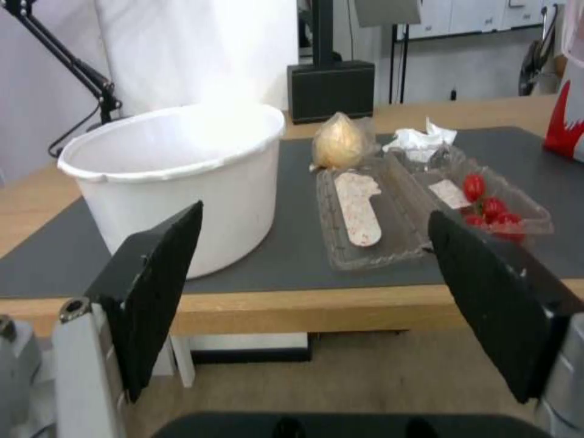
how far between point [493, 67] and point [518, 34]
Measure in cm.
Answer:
Somewhere around 27.7 cm.
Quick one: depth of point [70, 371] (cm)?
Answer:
That's 6.2 cm.
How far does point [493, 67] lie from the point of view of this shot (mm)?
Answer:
About 2920 mm from the camera.
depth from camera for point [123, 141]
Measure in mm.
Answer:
Roughly 359 mm from the viewpoint.
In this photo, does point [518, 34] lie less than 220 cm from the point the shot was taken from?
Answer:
No.
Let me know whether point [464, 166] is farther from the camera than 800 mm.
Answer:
No.
